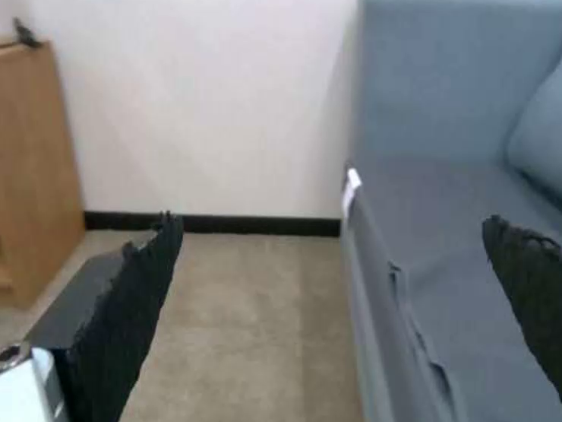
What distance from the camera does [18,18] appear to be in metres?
1.019

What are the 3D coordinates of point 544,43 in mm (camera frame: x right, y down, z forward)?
(609, -290, 817)

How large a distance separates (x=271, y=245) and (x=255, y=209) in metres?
0.102

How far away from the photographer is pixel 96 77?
107.3cm

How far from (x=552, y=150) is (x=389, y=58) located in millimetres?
385

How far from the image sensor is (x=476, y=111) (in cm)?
88.0

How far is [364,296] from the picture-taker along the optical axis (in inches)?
24.82

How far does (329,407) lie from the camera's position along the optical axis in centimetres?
74.6

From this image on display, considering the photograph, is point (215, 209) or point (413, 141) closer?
point (413, 141)

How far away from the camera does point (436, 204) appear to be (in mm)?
681

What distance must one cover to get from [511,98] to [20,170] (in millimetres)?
1195

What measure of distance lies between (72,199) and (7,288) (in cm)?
27.4

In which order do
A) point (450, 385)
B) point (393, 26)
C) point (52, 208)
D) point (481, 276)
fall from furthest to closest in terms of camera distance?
point (52, 208) > point (393, 26) > point (481, 276) > point (450, 385)

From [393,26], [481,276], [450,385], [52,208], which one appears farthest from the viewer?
[52,208]

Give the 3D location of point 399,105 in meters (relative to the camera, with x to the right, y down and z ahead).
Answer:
(0.297, -0.198, 0.910)

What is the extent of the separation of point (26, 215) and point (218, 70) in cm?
55.8

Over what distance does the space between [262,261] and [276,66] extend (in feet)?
1.406

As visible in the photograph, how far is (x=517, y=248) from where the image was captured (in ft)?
0.334

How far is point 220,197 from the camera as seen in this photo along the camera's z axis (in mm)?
1195

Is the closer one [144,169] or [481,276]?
[481,276]

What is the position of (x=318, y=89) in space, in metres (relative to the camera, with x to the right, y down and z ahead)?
(0.112, -0.264, 1.074)

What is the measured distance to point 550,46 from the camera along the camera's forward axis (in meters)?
0.816

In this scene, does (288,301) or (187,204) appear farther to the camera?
(187,204)
